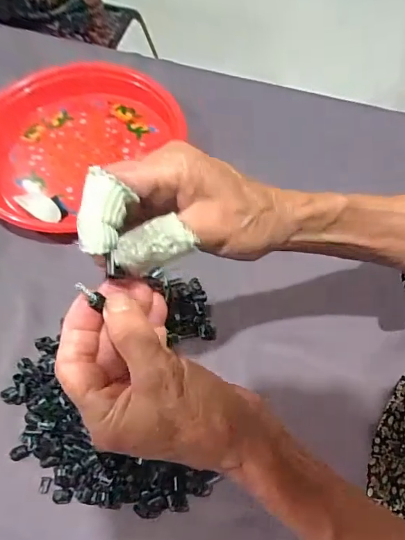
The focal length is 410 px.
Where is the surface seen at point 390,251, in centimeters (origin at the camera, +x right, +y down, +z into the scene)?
(14.7, -1.2, 31.2)

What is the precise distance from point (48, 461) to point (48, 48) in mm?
542

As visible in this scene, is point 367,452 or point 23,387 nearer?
point 367,452

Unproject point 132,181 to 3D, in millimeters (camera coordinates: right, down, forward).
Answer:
(-32, -38, 243)

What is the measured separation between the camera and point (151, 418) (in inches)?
7.63

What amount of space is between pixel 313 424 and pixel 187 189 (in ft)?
0.83

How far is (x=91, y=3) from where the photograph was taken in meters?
0.90

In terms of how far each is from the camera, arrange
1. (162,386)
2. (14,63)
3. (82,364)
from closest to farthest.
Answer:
(162,386)
(82,364)
(14,63)

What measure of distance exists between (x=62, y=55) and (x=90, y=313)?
1.755ft

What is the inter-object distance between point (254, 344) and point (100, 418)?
242mm

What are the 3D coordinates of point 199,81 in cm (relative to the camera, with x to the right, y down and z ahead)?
(0.8, -22.1, 62.0)

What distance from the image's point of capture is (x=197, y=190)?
24.6 centimetres

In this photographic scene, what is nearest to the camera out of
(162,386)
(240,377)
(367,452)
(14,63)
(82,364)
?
(162,386)

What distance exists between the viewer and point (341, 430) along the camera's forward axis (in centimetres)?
35.9

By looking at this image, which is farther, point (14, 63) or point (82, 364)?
point (14, 63)

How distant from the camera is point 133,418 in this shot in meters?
0.20

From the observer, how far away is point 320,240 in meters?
0.29

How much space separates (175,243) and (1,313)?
33.7cm

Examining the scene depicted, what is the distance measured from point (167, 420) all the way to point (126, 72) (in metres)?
0.52

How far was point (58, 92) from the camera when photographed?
0.62 metres

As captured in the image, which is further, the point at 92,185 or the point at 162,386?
the point at 92,185

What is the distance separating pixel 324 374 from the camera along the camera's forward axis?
15.60 inches

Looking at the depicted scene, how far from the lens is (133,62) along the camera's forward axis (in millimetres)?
658
